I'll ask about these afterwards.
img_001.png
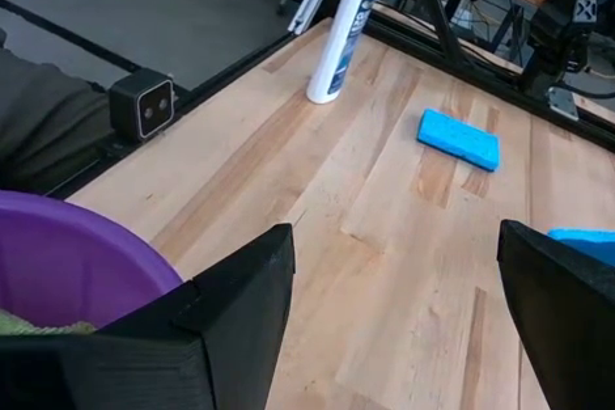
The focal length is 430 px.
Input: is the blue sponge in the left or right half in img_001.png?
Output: right
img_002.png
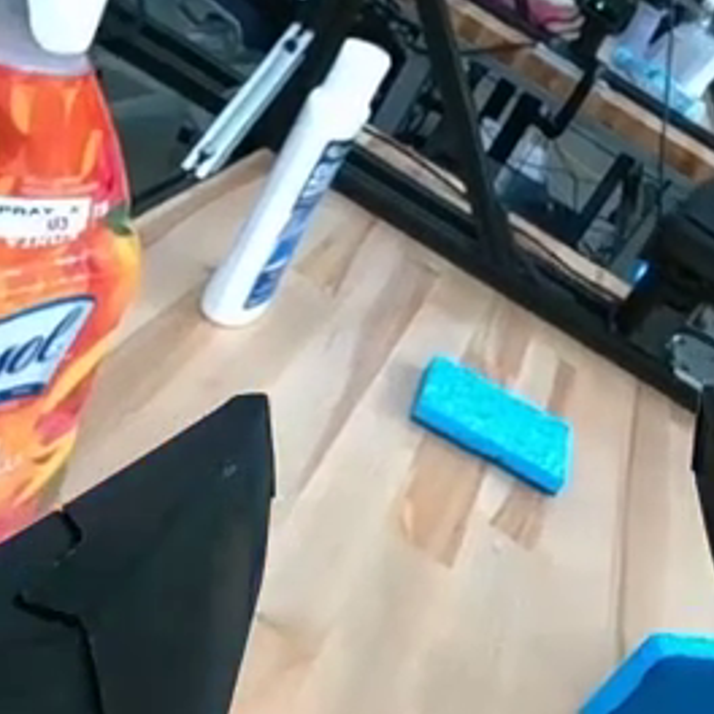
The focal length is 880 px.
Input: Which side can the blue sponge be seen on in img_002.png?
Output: right
